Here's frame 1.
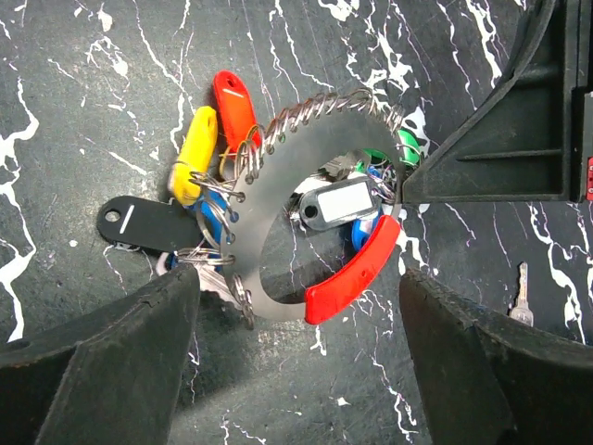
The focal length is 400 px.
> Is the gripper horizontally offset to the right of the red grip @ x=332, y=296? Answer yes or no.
no
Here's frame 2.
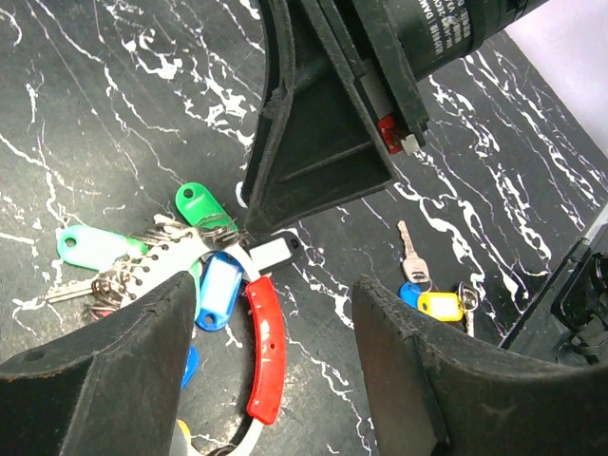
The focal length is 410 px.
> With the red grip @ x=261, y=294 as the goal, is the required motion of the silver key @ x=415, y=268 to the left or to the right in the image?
left
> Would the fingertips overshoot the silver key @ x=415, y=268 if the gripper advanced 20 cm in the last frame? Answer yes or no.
yes
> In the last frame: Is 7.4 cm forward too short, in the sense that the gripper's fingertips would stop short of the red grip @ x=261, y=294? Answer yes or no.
no
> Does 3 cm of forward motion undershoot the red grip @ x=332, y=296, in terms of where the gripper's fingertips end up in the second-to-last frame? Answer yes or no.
no
